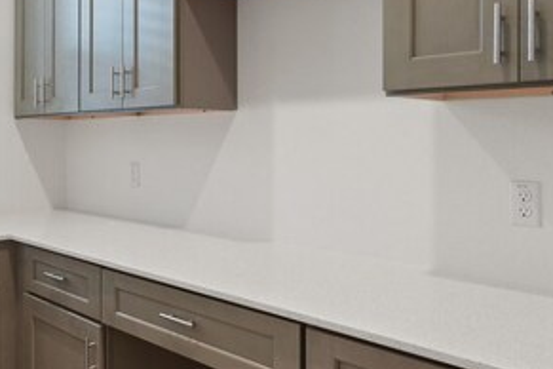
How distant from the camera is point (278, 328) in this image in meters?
1.53

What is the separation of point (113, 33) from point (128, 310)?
112 cm

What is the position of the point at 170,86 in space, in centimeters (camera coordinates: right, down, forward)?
(-38, -35, 218)

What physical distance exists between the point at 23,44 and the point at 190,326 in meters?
1.91

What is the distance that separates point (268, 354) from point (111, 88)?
1329mm

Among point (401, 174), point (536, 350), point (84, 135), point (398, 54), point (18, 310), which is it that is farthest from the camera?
point (84, 135)

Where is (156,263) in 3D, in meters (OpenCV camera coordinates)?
(-0.38, 0.25, 1.93)

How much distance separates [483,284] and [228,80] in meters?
1.11

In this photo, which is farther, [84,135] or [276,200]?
[84,135]

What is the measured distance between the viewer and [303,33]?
220 cm

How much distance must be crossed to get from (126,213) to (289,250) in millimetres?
1039

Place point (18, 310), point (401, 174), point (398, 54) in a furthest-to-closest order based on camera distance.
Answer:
point (18, 310), point (401, 174), point (398, 54)

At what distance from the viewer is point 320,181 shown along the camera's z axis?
221 centimetres

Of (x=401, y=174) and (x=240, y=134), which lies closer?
(x=401, y=174)

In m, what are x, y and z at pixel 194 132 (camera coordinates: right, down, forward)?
(-0.35, -0.22, 2.60)

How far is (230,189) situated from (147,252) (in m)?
0.50

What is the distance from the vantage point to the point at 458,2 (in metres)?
1.51

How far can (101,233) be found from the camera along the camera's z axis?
8.20 ft

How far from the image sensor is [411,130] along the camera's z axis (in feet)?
6.52

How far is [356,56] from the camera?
82.3 inches

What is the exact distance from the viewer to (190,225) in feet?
8.66

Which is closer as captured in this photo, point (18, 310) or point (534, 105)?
point (534, 105)

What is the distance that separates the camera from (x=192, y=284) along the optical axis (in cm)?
170
